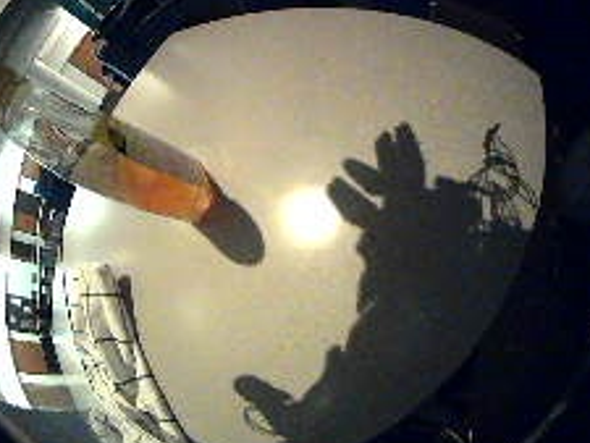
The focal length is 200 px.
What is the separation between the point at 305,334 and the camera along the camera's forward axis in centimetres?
11.5

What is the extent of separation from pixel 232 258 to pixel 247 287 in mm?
25

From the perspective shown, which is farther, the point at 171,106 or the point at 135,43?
the point at 135,43

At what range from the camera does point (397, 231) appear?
0.351 ft

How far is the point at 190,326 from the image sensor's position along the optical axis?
0.479 feet

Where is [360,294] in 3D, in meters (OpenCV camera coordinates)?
(0.038, 0.042, 0.108)

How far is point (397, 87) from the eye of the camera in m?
0.117

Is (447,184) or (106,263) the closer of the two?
(447,184)

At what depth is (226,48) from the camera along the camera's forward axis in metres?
0.210

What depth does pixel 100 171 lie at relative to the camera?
0.075m

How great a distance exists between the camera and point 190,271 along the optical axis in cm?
15.5

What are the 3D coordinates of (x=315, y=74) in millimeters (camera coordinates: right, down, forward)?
(21, -128, 145)

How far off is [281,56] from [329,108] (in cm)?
10.2

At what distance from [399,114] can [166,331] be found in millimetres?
270

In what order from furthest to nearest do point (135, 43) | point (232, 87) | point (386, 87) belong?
point (135, 43)
point (232, 87)
point (386, 87)

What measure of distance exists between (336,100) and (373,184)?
74 millimetres

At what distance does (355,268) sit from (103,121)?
0.179 metres

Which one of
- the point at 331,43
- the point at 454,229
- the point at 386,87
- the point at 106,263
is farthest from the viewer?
the point at 106,263

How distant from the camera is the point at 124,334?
15.7cm

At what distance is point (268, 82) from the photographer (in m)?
0.163

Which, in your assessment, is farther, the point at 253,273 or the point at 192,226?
the point at 192,226

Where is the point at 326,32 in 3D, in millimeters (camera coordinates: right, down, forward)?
(39, -198, 150)

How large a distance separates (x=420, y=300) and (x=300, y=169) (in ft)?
0.366
